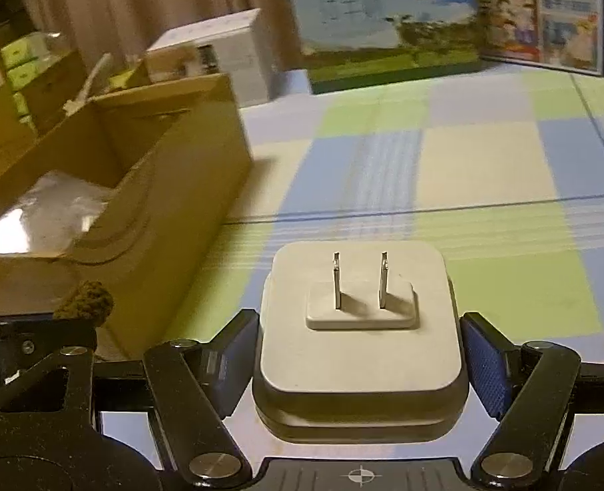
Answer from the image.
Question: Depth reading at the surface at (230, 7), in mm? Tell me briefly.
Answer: 1597 millimetres, roughly.

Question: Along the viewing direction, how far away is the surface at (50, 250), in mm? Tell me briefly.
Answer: 448 millimetres from the camera.

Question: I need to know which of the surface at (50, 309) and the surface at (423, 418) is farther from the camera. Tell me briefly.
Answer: That would be the surface at (50, 309).

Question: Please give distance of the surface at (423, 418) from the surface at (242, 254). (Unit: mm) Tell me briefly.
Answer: Around 400 millimetres, point to point.

